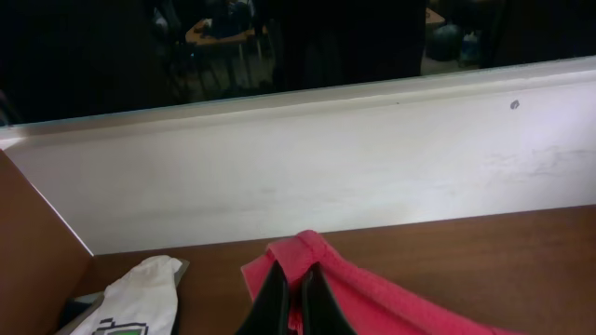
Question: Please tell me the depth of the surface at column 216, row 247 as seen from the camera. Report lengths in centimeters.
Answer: 81.7cm

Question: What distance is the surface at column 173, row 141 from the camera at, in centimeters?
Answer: 61.7cm

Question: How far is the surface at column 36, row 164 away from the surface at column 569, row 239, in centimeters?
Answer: 122.8cm

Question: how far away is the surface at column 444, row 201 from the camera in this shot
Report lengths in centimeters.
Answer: 76.4cm

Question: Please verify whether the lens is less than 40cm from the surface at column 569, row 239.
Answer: no

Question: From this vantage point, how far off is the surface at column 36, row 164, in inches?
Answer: 24.9in

